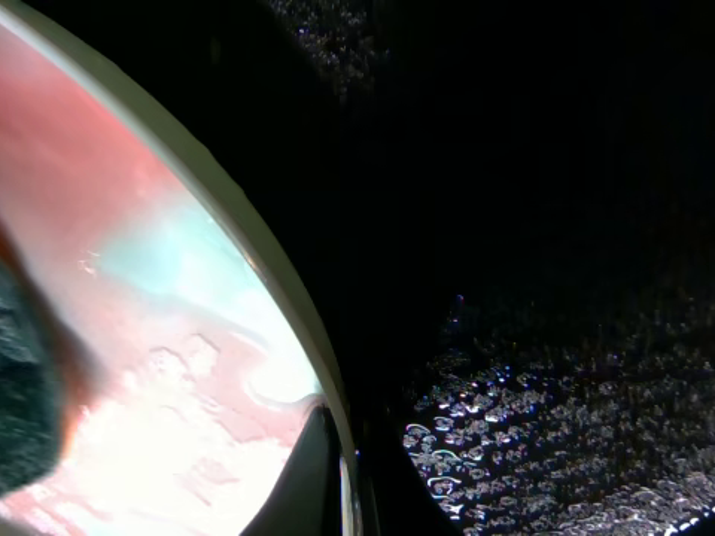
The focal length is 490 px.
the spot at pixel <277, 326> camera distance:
81 millimeters
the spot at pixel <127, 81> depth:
69 millimeters
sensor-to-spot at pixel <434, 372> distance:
86 millimeters
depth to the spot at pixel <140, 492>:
118 millimeters
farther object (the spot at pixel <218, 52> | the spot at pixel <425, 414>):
the spot at pixel <425, 414>
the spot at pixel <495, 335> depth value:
80 millimeters
